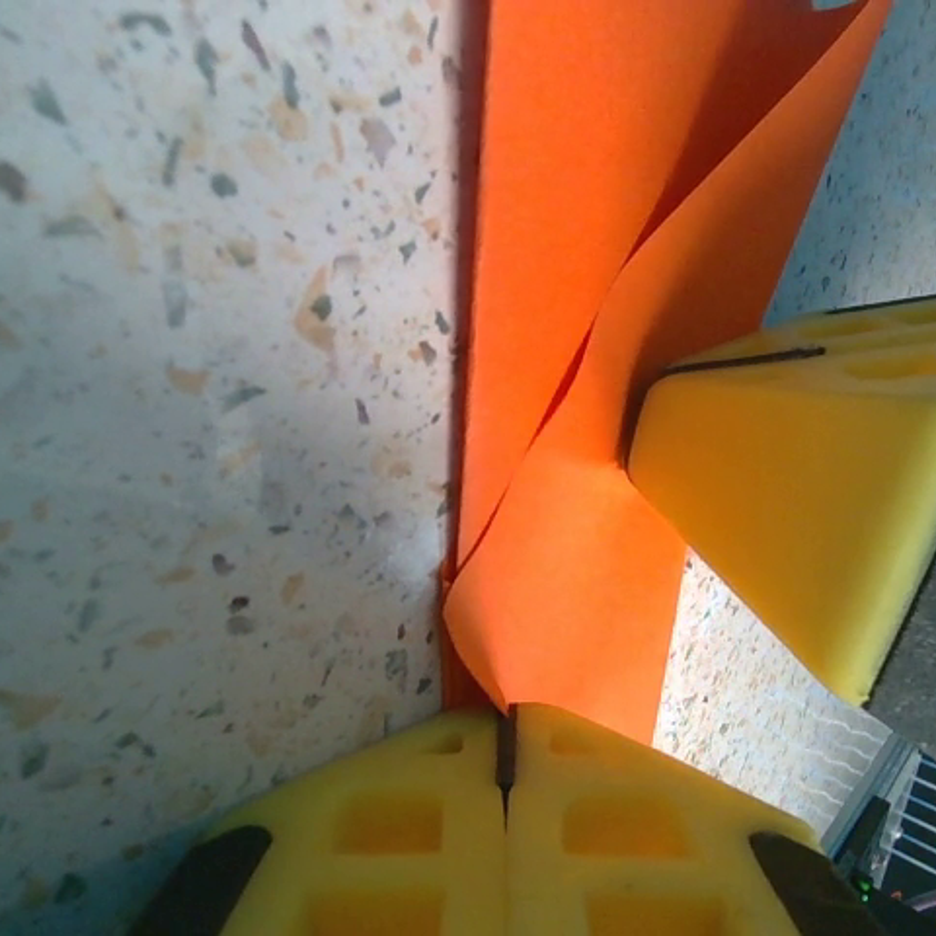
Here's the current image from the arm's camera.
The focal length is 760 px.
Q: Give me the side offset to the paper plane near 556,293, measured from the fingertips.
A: Right: 5 mm
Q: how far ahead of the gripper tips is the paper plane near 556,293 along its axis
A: About 13 mm
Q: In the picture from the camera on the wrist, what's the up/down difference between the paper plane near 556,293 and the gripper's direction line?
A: Up: 53 mm
